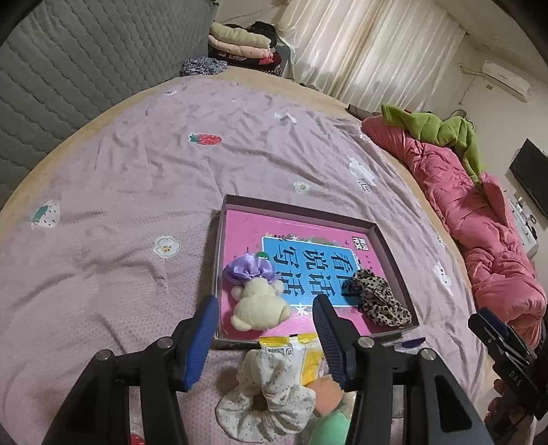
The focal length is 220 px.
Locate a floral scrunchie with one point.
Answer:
[265,397]

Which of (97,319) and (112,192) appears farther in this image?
(112,192)

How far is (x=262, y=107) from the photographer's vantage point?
27.97 inches

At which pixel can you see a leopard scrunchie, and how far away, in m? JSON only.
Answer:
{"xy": [376, 302], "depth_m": 0.282}

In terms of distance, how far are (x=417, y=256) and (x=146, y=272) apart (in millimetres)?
541

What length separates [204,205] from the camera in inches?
13.58

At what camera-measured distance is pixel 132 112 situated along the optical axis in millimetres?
472

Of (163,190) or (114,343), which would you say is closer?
(114,343)

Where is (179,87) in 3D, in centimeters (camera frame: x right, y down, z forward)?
(-33.6, -50.3, 64.6)

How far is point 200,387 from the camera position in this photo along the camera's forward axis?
0.545 ft

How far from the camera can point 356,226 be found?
42.2 centimetres

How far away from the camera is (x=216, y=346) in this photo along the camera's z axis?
197 mm

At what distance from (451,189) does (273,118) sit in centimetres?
78.4

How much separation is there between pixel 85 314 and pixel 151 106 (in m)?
0.59

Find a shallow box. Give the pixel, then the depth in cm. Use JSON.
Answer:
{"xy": [375, 248], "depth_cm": 40.5}

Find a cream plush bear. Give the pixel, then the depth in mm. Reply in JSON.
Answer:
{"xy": [256, 307], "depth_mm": 210}

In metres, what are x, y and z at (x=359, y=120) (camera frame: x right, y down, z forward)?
(0.545, -0.658, 1.238)

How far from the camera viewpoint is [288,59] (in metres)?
2.06

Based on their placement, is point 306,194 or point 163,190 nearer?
point 163,190

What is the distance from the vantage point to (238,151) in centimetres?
47.4

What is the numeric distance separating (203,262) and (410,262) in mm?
421
